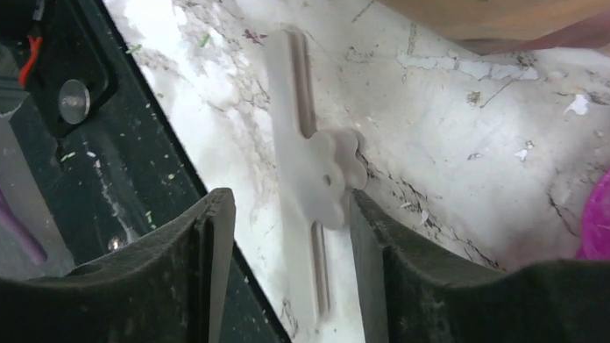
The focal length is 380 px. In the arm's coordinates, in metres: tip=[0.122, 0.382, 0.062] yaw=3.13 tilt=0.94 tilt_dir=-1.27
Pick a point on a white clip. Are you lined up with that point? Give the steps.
White clip: pixel (322, 169)
Spot straight below the gripper: (325, 188)
Offset right in the image ≈ -0.001 m
Offset up in the image ≈ 0.009 m
Image right, in the arm's axes = (cos(yaw), sin(yaw)) = (cos(3.13), sin(3.13)) = (-1.000, 0.012)
Image up, in the arm's axes = (-sin(yaw), cos(yaw)) = (-0.012, -1.000)
Move = offset right * image right + offset up * image up = -0.001 * (-1.000, 0.012) + 0.009 * (-0.012, -1.000) = (0.001, -0.009) m
New position = tip + move = (0.122, 0.382) + (0.001, -0.009) = (0.123, 0.373) m
Distance to move = sqrt(0.001^2 + (-0.009)^2) = 0.009 m
Lined up (within 0.02 m)? 0.009 < 0.02, so yes
